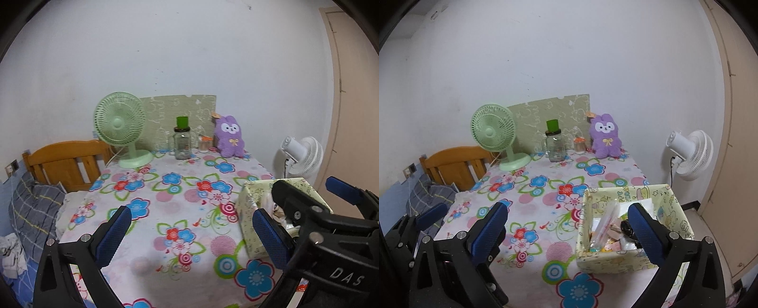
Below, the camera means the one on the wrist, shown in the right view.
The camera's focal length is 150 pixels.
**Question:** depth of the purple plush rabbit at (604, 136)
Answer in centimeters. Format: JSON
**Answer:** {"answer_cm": 62.3}

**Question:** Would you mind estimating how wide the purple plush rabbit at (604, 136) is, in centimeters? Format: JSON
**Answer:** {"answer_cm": 13.0}

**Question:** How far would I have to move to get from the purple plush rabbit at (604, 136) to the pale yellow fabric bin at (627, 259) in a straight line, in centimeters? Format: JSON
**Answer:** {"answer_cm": 53.2}

